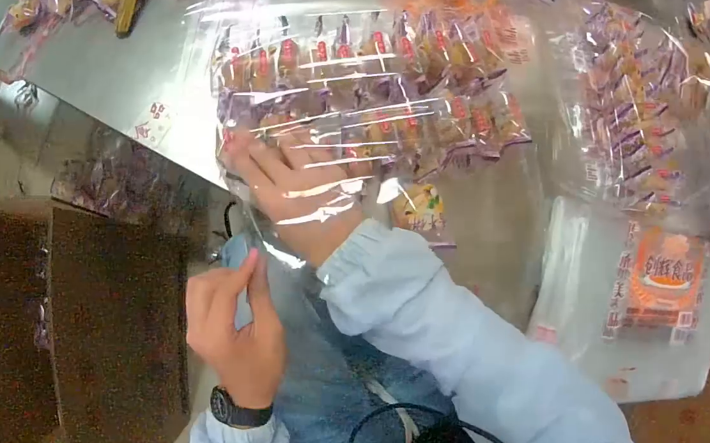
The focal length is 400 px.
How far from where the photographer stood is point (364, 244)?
328 mm

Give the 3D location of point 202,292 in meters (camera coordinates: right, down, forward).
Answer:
(-0.121, 0.057, 0.293)

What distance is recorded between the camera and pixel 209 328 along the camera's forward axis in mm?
286

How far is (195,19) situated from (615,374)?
739mm

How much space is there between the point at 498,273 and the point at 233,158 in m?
0.34

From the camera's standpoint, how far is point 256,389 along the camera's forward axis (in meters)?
0.31

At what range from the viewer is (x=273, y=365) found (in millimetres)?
314

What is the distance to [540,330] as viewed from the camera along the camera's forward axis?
427 mm

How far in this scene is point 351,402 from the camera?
461mm

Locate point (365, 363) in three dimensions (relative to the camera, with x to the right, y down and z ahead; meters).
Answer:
(0.015, 0.187, 0.494)

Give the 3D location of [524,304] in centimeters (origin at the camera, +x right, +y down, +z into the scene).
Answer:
(21.3, 10.5, 45.5)

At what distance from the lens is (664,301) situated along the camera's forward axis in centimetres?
43.8

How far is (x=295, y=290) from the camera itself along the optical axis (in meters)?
0.51

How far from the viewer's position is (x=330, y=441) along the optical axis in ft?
1.42

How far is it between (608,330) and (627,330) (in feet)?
0.13

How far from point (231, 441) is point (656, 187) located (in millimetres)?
572
